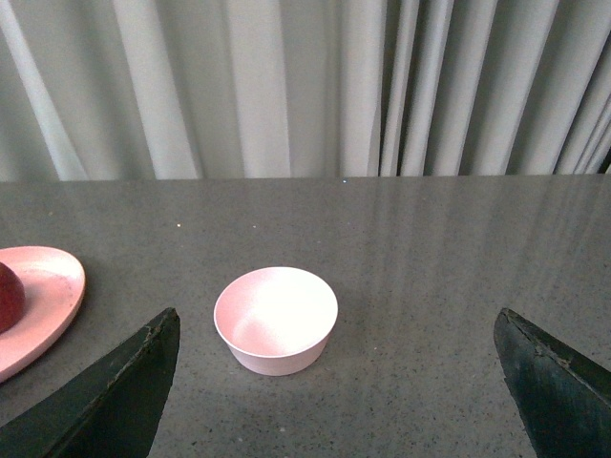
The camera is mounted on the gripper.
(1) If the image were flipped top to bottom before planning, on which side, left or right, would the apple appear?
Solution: Left
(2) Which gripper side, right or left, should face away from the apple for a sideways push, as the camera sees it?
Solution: Right
